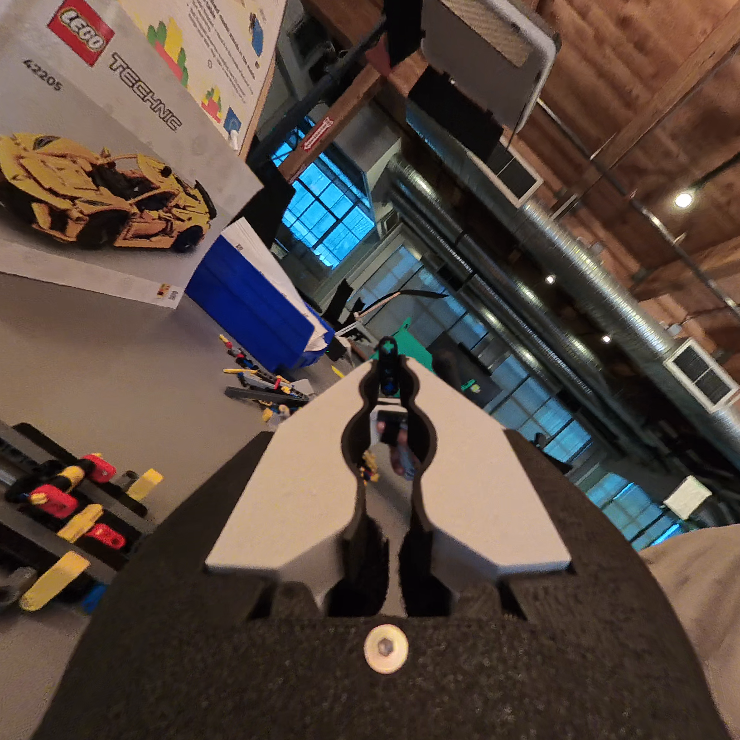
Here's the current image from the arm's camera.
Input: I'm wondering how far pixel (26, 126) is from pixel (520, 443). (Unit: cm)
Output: 33.2 centimeters
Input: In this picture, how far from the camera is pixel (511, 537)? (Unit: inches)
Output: 2.6 inches
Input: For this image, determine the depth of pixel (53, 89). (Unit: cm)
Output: 24.4 centimeters
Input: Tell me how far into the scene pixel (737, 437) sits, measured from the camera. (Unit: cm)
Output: 328.0 centimeters
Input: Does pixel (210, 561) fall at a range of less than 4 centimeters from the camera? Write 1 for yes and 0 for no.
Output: 0
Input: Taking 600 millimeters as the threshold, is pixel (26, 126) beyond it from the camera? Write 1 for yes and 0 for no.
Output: 0
